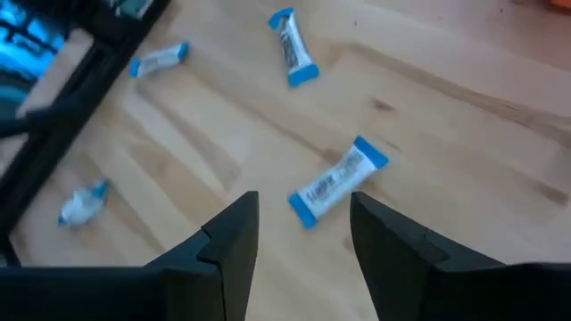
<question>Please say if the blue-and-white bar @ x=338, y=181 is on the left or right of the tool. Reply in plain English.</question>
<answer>With respect to the fingers, the blue-and-white bar @ x=338, y=181 is located on the right.</answer>
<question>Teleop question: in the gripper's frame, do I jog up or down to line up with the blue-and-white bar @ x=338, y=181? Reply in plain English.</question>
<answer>For pointing at the blue-and-white bar @ x=338, y=181, the required vertical shift in the gripper frame is down.</answer>
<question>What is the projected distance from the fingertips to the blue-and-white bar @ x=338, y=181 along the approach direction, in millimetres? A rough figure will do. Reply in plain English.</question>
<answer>Along the gripper's pointing direction, the blue-and-white bar @ x=338, y=181 lies ahead of the fingertips by 143 mm.</answer>
